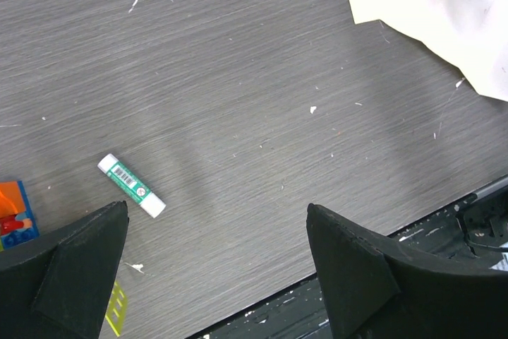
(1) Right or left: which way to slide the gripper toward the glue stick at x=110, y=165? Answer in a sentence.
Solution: The answer is left.
